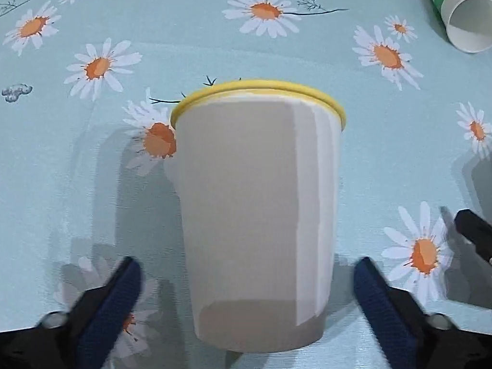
the white yellow-rimmed cup at pixel (258, 147) depth value ... 9.0 centimetres
the white yellow-rimmed cup at pixel (258, 147) width (real) ... 5.5 centimetres
